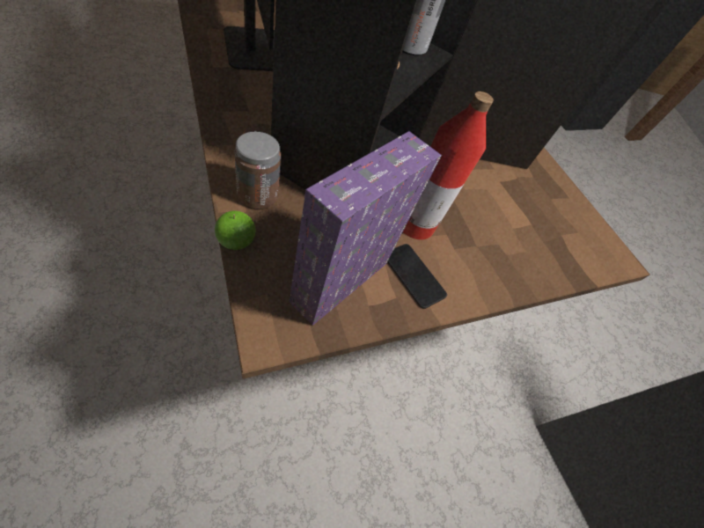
> the jar near [257, 169] further than 2000 mm from cam
(Y/N)
N
> depth of the bottle near [452, 165]
[mm]
642
> Judge whether the monitor near [246, 47] lies more than 2000 mm away from the camera. (Y/N)
N
> depth of the spot at pixel [335, 298]
[mm]
637
> Which of these two is further from the camera: the phone near [416, 276], the spot at pixel [632, 358]?
spot at pixel [632, 358]
> Out of the spot at pixel [348, 187] and the spot at pixel [420, 213], which one is the farther away?
spot at pixel [420, 213]
> Is it the spot at pixel [383, 124] or the spot at pixel [421, 265] that's farther from the camera?
spot at pixel [383, 124]
> Not the pixel distance, the real one: how far is the jar near [257, 169] from the phone near [416, 276], in mm?
365
